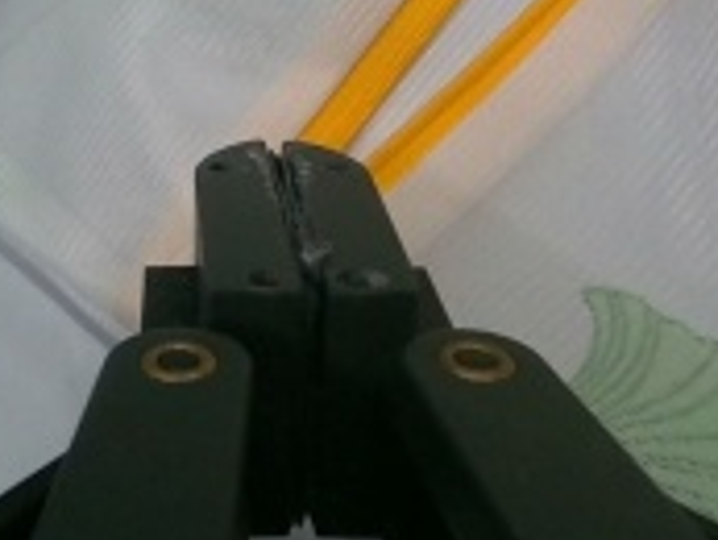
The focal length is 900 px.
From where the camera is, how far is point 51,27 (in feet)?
0.475

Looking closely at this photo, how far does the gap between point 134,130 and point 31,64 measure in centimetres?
2.4

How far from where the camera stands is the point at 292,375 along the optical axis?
82 millimetres

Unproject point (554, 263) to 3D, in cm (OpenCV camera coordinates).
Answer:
(2.6, -0.1, 12.7)

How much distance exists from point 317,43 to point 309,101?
0.010 meters

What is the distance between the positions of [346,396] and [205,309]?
15 millimetres

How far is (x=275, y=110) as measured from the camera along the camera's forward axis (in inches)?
5.50

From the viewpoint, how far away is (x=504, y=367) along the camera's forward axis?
0.076 m

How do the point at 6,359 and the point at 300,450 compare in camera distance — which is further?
the point at 6,359

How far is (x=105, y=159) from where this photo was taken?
136 millimetres

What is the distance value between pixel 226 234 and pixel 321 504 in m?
0.027

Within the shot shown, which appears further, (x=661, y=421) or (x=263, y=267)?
(x=661, y=421)

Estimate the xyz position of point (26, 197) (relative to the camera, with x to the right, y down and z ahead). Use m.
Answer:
(-0.052, -0.011, 0.136)

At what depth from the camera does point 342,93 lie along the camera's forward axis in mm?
139

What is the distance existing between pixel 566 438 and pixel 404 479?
0.018 meters

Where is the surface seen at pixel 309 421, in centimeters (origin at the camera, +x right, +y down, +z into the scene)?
(-0.5, 1.4, 8.5)

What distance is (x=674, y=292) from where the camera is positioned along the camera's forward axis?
0.404 feet

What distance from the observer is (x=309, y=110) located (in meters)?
0.139

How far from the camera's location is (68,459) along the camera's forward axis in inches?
2.36

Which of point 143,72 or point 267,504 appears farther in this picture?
point 143,72
